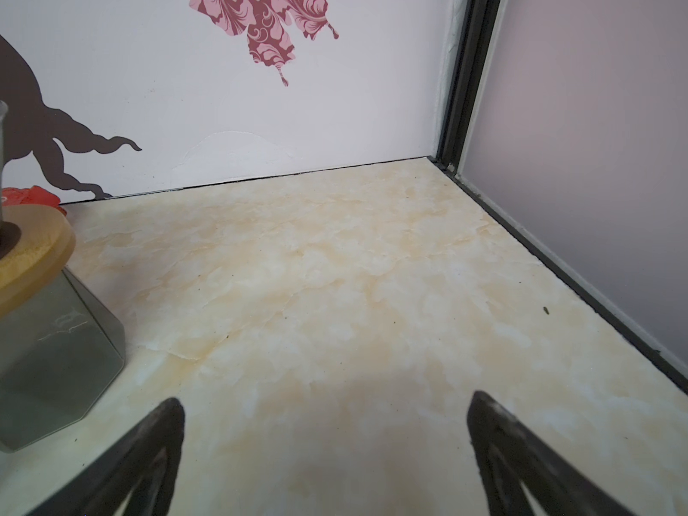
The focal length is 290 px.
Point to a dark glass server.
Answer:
(35,371)

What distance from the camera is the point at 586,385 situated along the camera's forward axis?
0.207 m

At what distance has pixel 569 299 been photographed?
0.258m

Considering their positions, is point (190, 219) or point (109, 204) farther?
point (109, 204)

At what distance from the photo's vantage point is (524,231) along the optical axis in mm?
397

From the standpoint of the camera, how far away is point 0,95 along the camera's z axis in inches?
12.93

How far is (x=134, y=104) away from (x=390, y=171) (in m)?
0.370

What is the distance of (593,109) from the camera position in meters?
0.289

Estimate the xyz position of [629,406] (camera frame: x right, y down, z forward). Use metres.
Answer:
(0.176, 0.086, 0.198)

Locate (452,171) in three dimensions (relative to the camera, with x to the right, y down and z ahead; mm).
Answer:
(184, -142, 508)

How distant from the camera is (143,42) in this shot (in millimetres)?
339

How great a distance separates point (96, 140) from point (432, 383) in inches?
19.98

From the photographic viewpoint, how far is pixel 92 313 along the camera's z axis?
18.1 cm

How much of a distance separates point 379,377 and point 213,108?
1.318 ft

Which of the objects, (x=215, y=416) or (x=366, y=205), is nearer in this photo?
(x=215, y=416)

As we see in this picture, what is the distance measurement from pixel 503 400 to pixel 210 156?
17.77 inches

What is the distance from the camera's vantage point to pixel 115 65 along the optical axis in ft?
1.127

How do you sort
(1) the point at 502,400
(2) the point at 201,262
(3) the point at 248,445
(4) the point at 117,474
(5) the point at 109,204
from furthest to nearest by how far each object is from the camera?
1. (5) the point at 109,204
2. (2) the point at 201,262
3. (1) the point at 502,400
4. (3) the point at 248,445
5. (4) the point at 117,474
